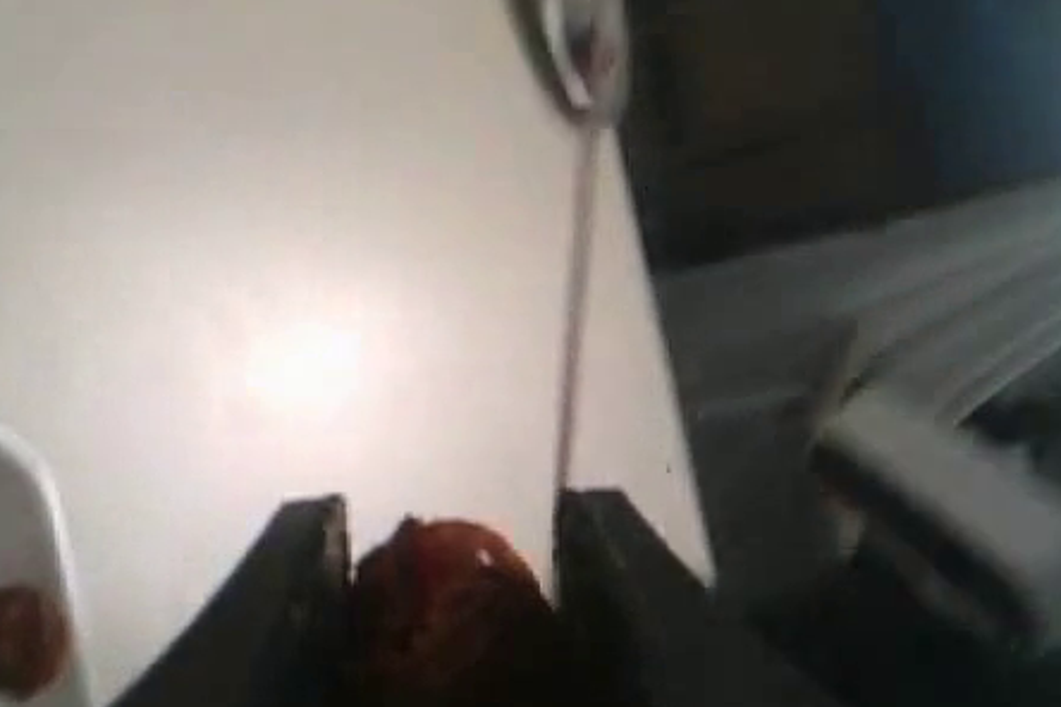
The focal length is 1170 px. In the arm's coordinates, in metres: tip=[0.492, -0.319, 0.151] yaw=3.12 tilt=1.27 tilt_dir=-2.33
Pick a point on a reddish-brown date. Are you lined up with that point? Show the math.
Reddish-brown date: pixel (455, 681)
Spot straight below the gripper: left of the picture
Gap right in the picture ≈ -0.011 m (measured in the arm's xy plane; from this camera angle, the point appears right of the landing spot)
Gap up in the picture ≈ -0.010 m
Picture right, in the arm's axes = (cos(yaw), sin(yaw)) = (cos(3.12), sin(3.12)) = (-1.000, 0.022)
Picture up, in the arm's axes = (-sin(yaw), cos(yaw)) = (-0.022, -1.000)
Move = gap right · picture right + gap up · picture up = -0.011 · (-1.000, 0.022) + (-0.010) · (-0.022, -1.000) = (0.011, 0.010) m
New position = tip + move = (0.492, -0.319) + (0.011, 0.010) = (0.503, -0.309) m
Distance to move = √(0.011² + 0.010²) = 0.015 m
Lined up (within 0.02 m)? 0.015 < 0.02, so yes
